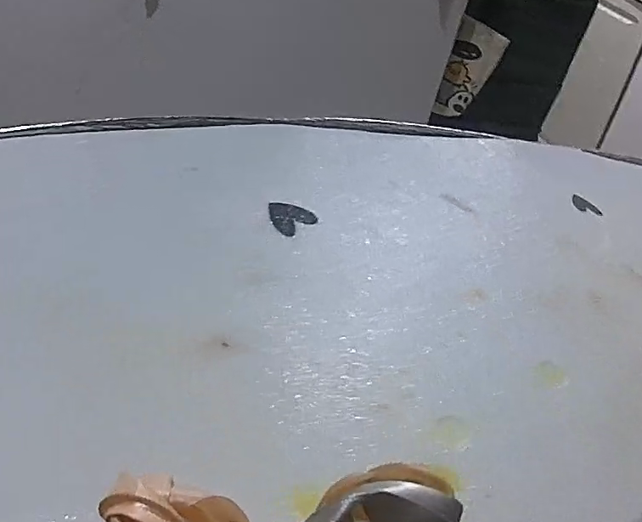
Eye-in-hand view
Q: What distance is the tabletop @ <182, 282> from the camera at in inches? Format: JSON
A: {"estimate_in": 10.7}
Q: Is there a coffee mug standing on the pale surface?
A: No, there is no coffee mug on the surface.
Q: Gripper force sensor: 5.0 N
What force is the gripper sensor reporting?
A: The gripper force sensor is reporting 5.0 N.
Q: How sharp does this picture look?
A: Somewhat soft and grainy
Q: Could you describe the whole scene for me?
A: A pale, glossy surface with a few dark heart-like marks and some yellowish and brownish stains fills most of the view. Tan and grey parts, probably the gripper's fingertips, poke in at the bottom edge. Beyond the surface's dark rim are a plain grey area, something black, and a piece with cartoon-like drawings.
